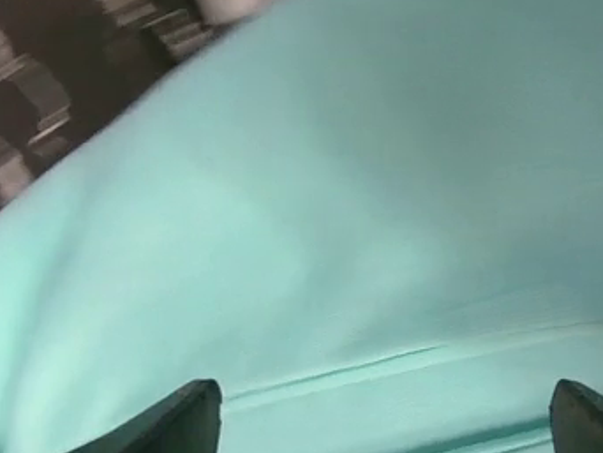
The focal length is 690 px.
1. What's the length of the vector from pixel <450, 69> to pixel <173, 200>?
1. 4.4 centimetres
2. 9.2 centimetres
2.
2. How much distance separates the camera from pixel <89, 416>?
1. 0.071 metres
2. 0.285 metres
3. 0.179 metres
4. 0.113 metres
2.
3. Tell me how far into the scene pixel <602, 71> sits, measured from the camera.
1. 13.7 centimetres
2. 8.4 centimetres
1.
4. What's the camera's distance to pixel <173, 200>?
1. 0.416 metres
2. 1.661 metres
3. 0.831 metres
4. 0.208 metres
4.
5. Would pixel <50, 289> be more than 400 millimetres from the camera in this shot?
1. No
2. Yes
1.
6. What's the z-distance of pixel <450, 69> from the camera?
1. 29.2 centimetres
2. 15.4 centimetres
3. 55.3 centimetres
2.
